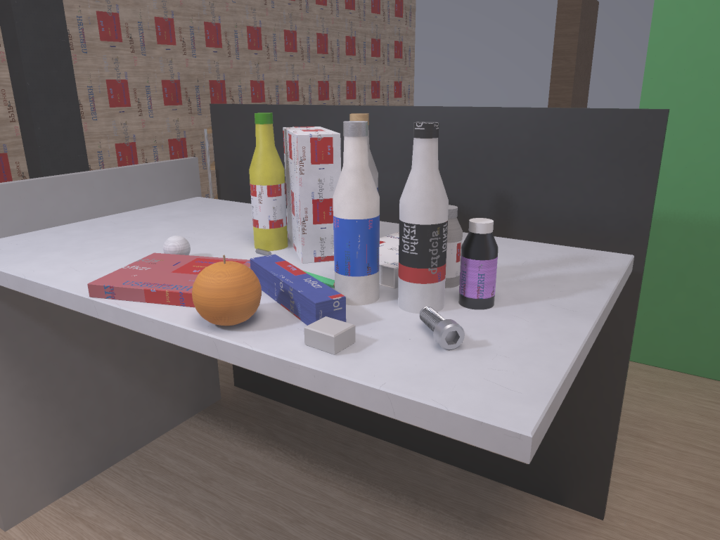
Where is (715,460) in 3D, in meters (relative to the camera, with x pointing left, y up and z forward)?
(-0.880, -0.471, 1.380)

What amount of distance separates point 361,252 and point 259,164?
0.324 metres

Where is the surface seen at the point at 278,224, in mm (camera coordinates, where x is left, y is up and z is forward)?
(141, 79, 967)

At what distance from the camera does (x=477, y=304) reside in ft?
2.327

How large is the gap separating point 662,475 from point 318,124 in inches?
45.87

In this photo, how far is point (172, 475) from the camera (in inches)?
52.73

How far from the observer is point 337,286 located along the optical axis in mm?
737

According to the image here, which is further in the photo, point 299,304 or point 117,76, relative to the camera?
point 117,76

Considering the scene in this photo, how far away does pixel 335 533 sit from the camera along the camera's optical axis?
1.163 meters

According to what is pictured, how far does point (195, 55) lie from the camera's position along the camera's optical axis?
365.6 cm

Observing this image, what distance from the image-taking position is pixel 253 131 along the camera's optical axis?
1.421 metres

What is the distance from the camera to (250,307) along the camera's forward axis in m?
0.650

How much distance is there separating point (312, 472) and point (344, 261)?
0.812m

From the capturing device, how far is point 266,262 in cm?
78.3

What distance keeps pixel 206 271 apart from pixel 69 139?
1.529 meters

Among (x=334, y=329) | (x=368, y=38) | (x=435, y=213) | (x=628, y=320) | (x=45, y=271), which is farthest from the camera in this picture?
(x=368, y=38)

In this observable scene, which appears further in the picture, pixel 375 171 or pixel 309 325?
pixel 375 171
